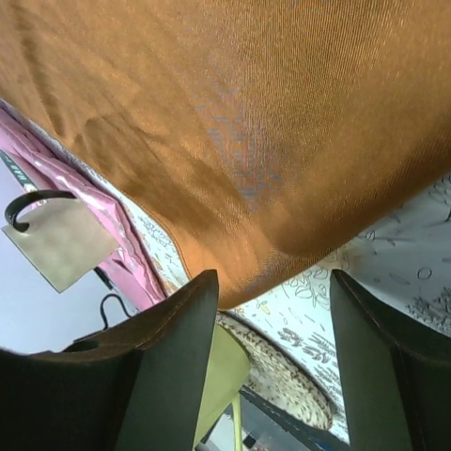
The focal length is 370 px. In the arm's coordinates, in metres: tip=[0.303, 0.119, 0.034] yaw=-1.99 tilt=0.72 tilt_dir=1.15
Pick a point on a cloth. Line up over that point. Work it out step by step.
Cloth: pixel (267, 127)
Going straight down, the gripper lands at: (294, 256)
Error right in the picture: about -0.021 m
Error up in the picture: about 0.051 m
Picture right, in the arm's axes = (cos(yaw), sin(yaw)) = (cos(-1.99), sin(-1.99)) = (-0.407, -0.913)
Picture up, in the arm's axes = (-sin(yaw), cos(yaw)) = (0.913, -0.407)
Move = error right * picture right + error up * picture up = -0.021 * (-0.407, -0.913) + 0.051 * (0.913, -0.407) = (0.055, -0.002) m
New position = tip + move = (0.303, 0.119) + (0.055, -0.002) = (0.358, 0.117) m
Distance to move = sqrt(0.055^2 + (-0.002)^2) = 0.055 m
Lined up before the move (within 0.02 m)? 0.055 >= 0.02, so no
